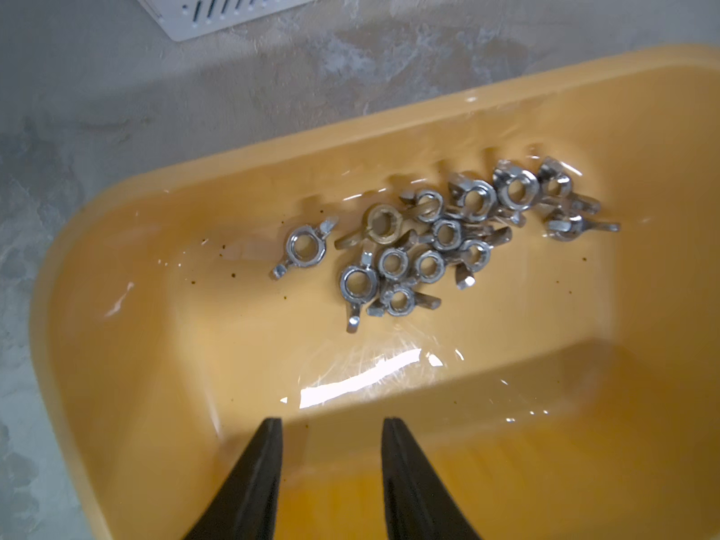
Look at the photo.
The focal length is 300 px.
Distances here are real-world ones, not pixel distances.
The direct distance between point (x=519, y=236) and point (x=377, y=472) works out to 5 inches.
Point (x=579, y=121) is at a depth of 5 inches.
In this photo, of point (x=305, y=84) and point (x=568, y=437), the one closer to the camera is point (x=305, y=84).
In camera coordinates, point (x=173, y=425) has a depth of 5 inches.
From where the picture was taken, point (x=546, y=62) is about 6 inches away.
